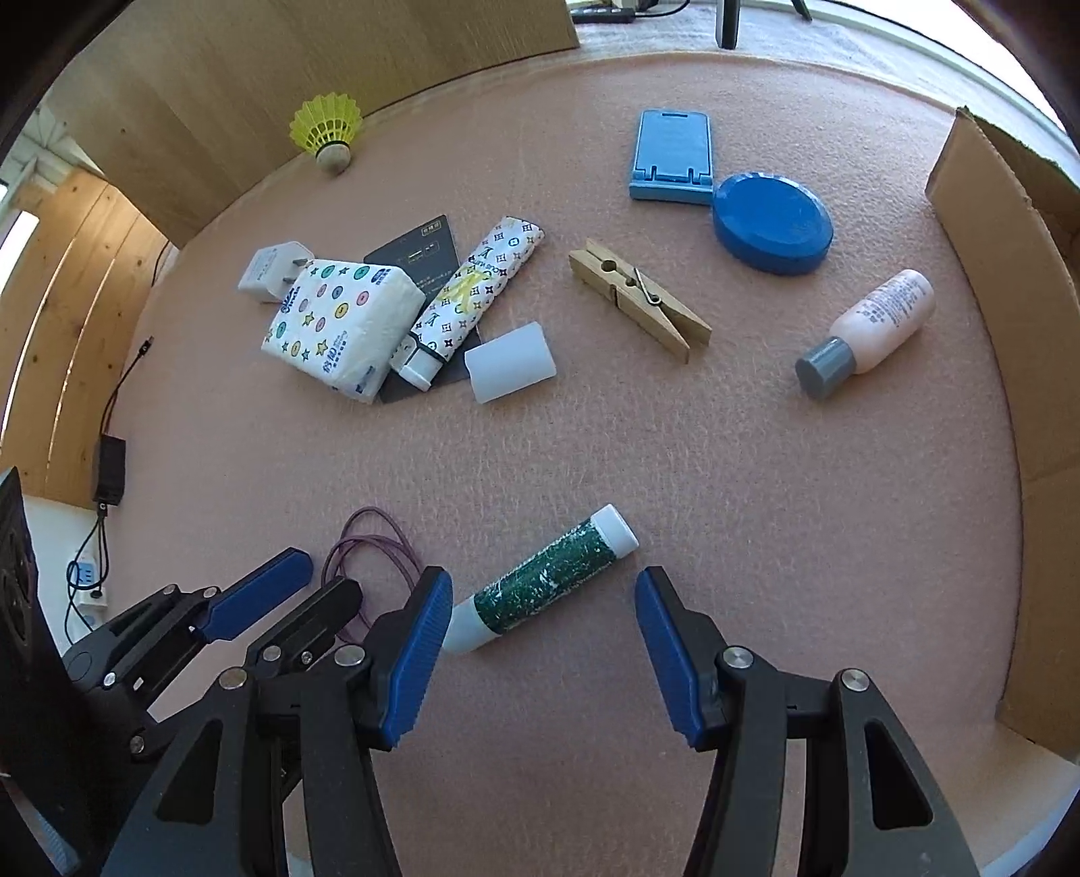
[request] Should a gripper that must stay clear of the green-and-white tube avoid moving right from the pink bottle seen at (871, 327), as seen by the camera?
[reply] No
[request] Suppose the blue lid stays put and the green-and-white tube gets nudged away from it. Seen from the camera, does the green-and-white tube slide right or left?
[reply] Left
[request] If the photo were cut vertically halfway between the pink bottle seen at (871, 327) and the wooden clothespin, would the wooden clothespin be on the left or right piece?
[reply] Left
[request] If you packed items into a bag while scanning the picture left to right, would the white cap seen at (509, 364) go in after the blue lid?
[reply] No
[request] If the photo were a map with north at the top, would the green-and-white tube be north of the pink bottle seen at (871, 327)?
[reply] No
